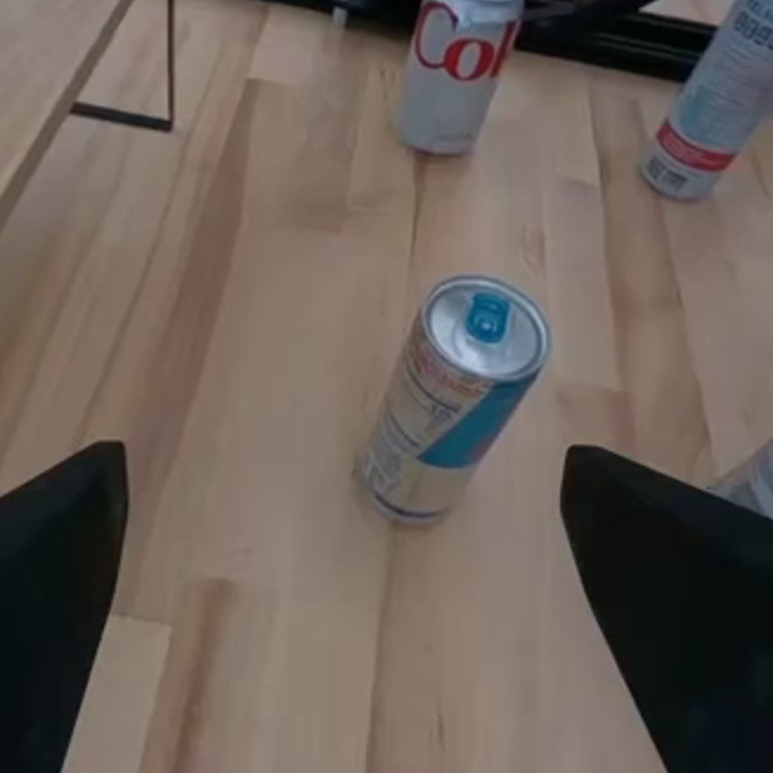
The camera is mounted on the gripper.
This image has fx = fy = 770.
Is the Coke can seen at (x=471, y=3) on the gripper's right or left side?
Right.

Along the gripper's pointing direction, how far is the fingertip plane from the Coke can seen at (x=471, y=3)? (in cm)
About 42.4 centimeters.

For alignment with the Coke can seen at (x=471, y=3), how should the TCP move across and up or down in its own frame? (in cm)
Right: 9.8 centimeters, then up: 9.9 centimeters.

